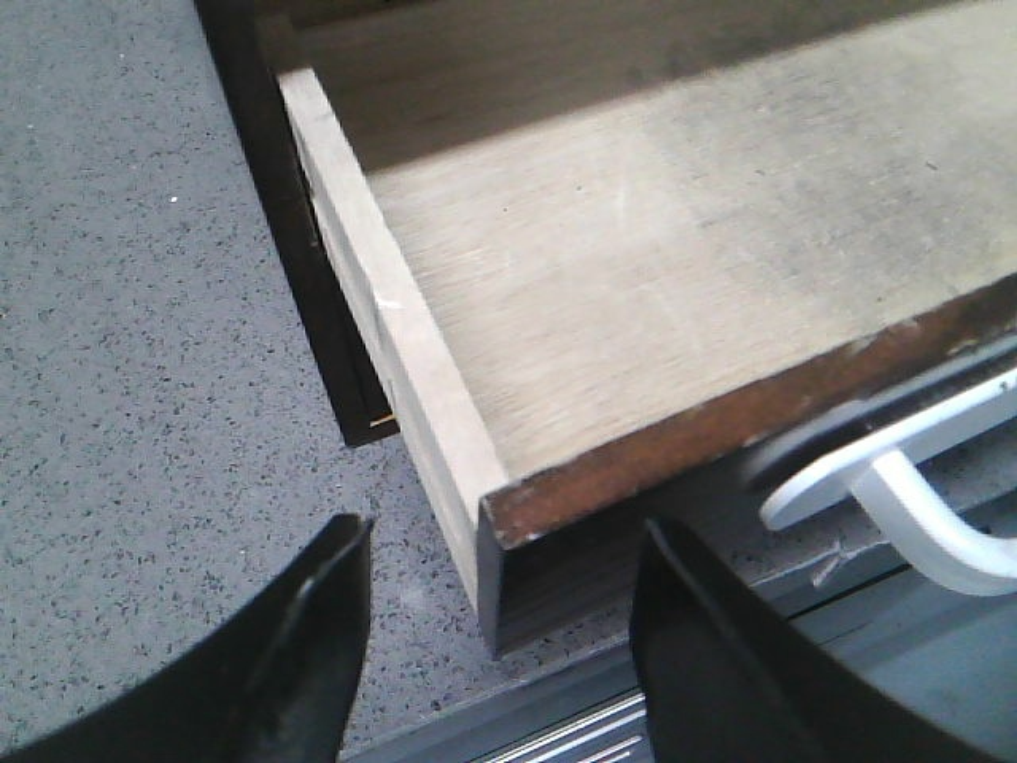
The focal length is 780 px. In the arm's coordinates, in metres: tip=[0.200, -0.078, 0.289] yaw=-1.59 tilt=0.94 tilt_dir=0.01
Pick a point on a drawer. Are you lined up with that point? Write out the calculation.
Drawer: at (633, 237)
Spot straight below the gripper: (506, 577)
Gap right in the picture ≈ 0.038 m
Gap up in the picture ≈ 0.127 m
Picture right, in the arm's axes = (cos(yaw), sin(yaw)) = (cos(-1.59), sin(-1.59)) = (-0.019, -1.000)
Picture up, in the arm's axes = (-sin(yaw), cos(yaw)) = (1.000, -0.019)
Move = gap right × picture right + gap up × picture up = 0.038 × (-0.019, -1.000) + 0.127 × (1.000, -0.019) = (0.126, -0.040) m
Target = tip + move = (0.200, -0.078) + (0.126, -0.040) = (0.326, -0.118) m
Length of the move = √(0.126² + (-0.040)²) = 0.132 m
Lined up (within 0.02 m)? 0.132 ≥ 0.02, so no
